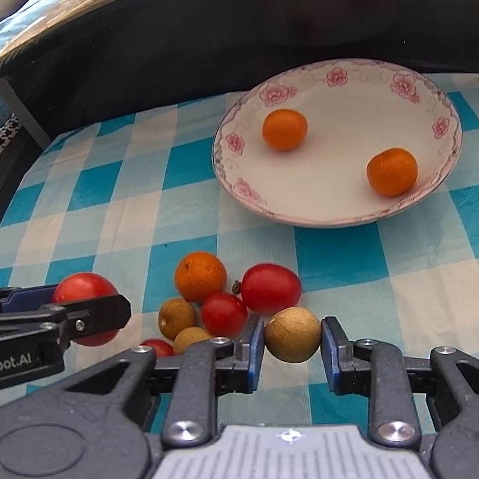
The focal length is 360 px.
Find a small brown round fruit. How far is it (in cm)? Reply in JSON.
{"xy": [293, 331], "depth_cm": 13.1}
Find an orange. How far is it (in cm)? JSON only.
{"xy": [392, 172], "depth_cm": 21.4}
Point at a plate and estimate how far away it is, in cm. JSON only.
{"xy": [363, 109], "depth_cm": 28.6}
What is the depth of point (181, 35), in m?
0.288
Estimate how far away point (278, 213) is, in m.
0.225
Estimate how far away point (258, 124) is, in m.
0.292
